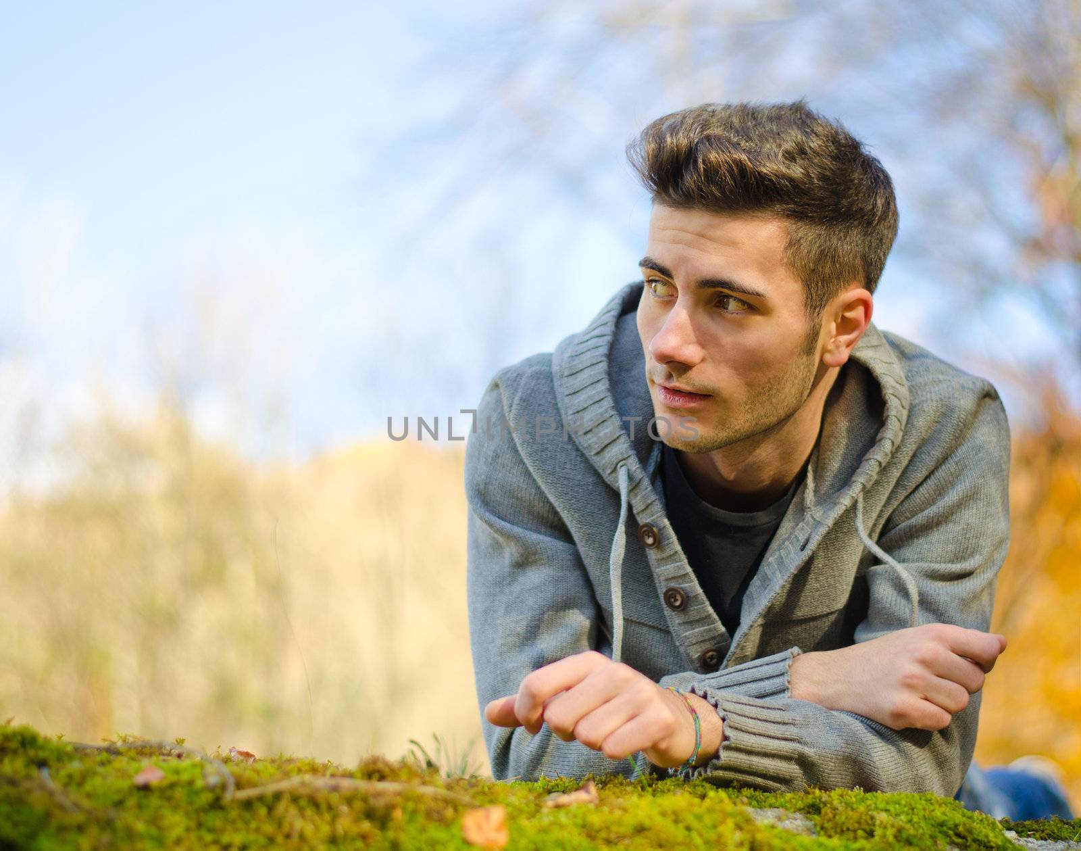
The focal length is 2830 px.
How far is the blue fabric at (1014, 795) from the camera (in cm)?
272.4
